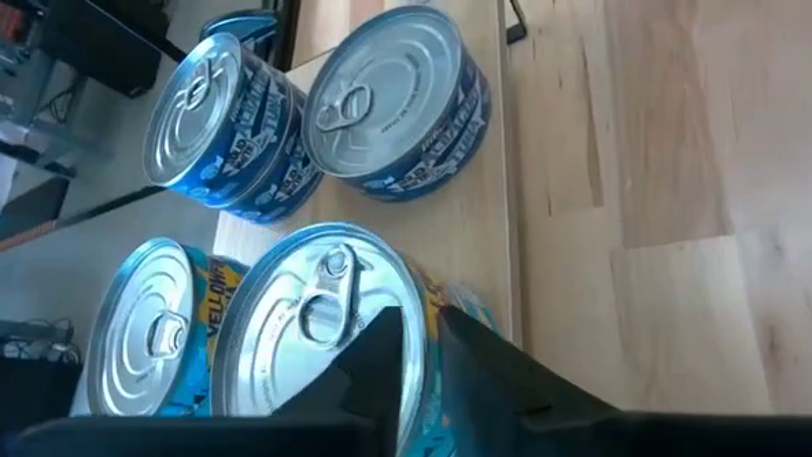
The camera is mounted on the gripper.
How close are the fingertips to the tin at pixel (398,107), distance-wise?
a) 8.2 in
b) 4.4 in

b

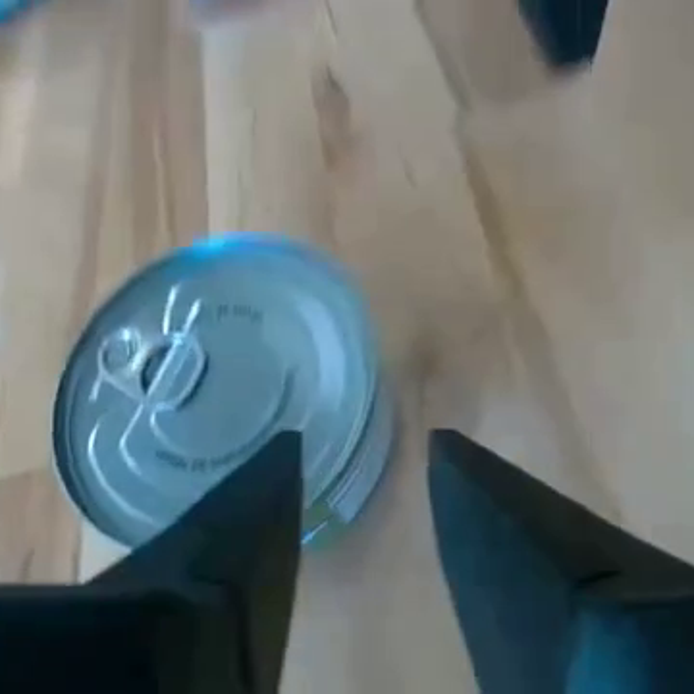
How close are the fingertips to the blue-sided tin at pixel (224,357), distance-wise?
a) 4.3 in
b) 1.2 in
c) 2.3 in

c

